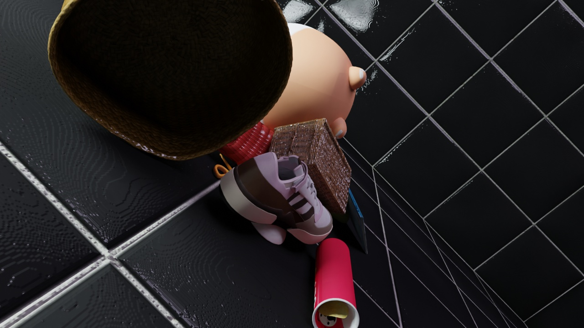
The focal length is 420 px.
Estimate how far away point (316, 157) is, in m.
0.803
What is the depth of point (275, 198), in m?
0.684
